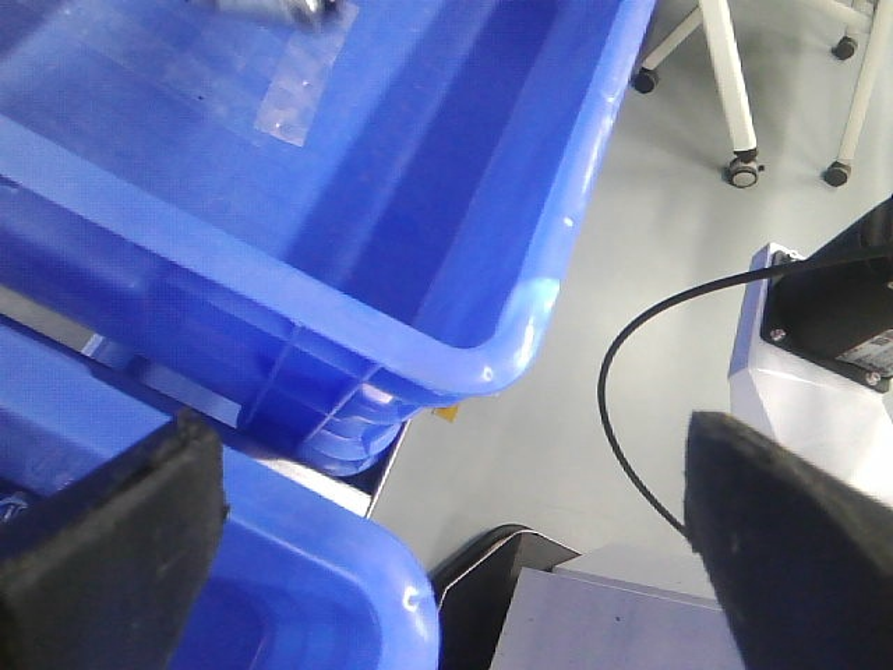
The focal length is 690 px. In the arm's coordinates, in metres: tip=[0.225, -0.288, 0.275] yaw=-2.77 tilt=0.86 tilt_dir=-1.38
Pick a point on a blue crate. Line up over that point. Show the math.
Blue crate: at (503, 348)
Going straight down, the gripper lands at: (379, 560)
Offset right in the image ≈ 0.034 m
Offset up in the image ≈ 0.063 m
Image right, in the arm's axes = (cos(yaw), sin(yaw)) = (cos(-2.77), sin(-2.77)) = (-0.932, -0.363)
Image up, in the arm's axes = (-sin(yaw), cos(yaw)) = (0.363, -0.932)
Move = offset right × image right + offset up × image up = 0.034 × (-0.932, -0.363) + 0.063 × (0.363, -0.932) = (-0.009, -0.071) m
New position = tip + move = (0.225, -0.288) + (-0.009, -0.071) = (0.216, -0.359) m
Distance to move = √((-0.009)² + (-0.071)²) = 0.072 m
Lined up to begin with (within 0.02 m)? 0.072 ≥ 0.02, so no
